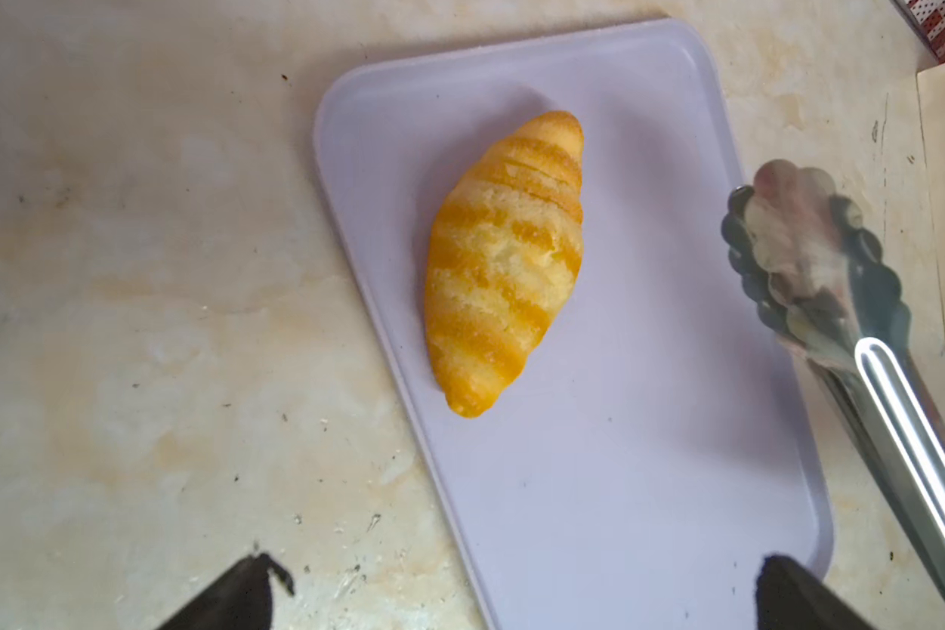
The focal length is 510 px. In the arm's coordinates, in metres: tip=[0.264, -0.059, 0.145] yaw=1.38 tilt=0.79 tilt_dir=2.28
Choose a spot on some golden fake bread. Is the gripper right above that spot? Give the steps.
Golden fake bread: at (506, 243)
Going straight down, the gripper lands at: (332, 467)
Error right in the picture ≈ 0.053 m
Error up in the picture ≈ 0.084 m
Picture right, in the arm's axes = (cos(yaw), sin(yaw)) = (cos(1.38), sin(1.38)) = (0.190, 0.982)
Picture up, in the arm's axes = (-sin(yaw), cos(yaw)) = (-0.982, 0.190)
Move = error right × picture right + error up × picture up = 0.053 × (0.190, 0.982) + 0.084 × (-0.982, 0.190) = (-0.072, 0.068) m
Goal = tip + move = (0.264, -0.059) + (-0.072, 0.068) = (0.192, 0.009) m
Distance to move = √((-0.072)² + 0.068²) = 0.099 m
Lined up (within 0.02 m)? 0.099 ≥ 0.02, so no
